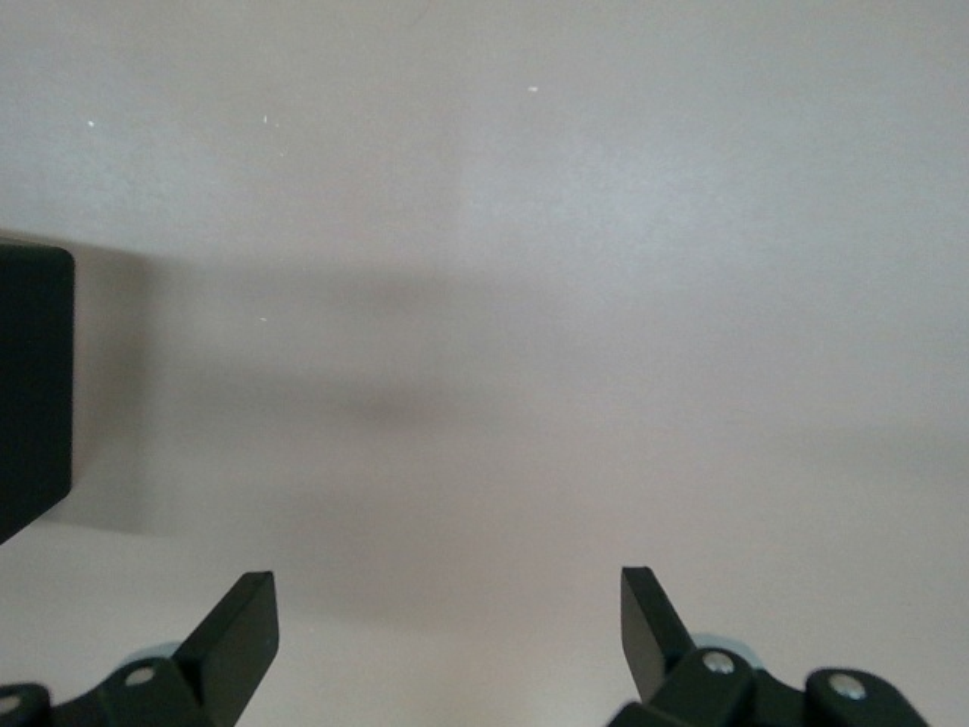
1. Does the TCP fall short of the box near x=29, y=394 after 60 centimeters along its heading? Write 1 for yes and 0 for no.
0
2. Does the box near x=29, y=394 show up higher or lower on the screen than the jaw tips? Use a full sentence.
In the shot, the box near x=29, y=394 appears higher than the jaw tips.
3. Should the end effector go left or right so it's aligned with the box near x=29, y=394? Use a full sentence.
For alignment with the box near x=29, y=394, the direction of travel is left.
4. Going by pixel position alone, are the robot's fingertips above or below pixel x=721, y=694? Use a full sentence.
In the photo, the robot's fingertips are above pixel x=721, y=694.
